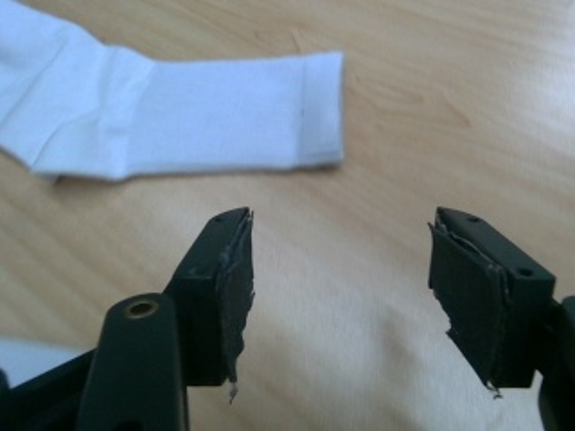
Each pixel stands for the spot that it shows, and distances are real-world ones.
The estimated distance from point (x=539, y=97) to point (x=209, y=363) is 7.8 inches.
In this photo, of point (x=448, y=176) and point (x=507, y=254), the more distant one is point (x=448, y=176).
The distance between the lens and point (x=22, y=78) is 8.7 inches.
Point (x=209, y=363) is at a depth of 2.8 inches.
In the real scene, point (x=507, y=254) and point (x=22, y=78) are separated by 9.9 inches, point to point.
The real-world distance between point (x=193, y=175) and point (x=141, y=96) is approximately 2.4 inches.
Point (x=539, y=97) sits 7.3 inches from the camera.
